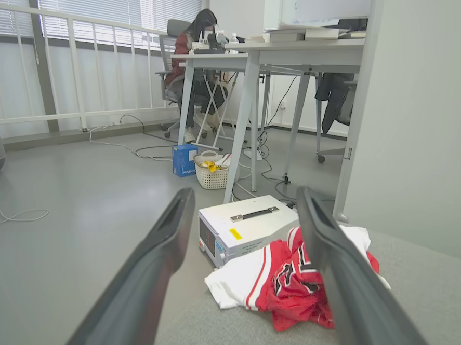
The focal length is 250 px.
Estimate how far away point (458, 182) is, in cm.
53.7
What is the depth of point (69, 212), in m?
1.135
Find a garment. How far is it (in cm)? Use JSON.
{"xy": [269, 280], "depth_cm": 31.2}
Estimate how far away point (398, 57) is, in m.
0.552
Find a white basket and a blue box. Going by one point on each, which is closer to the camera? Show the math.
White basket: pixel (211, 179), depth ~ 132.1 cm
Blue box: pixel (184, 152), depth ~ 147.2 cm
Compare the depths: 132.1 < 147.2
Answer: white basket
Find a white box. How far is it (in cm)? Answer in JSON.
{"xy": [232, 236], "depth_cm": 73.0}
